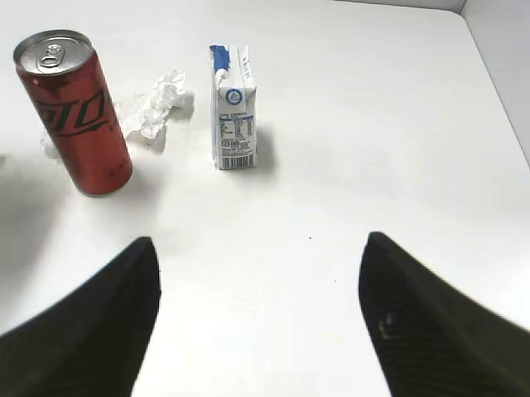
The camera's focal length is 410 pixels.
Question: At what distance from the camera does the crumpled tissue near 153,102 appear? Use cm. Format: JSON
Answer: {"answer_cm": 43.8}

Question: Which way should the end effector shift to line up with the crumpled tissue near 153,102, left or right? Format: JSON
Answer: {"answer": "left"}

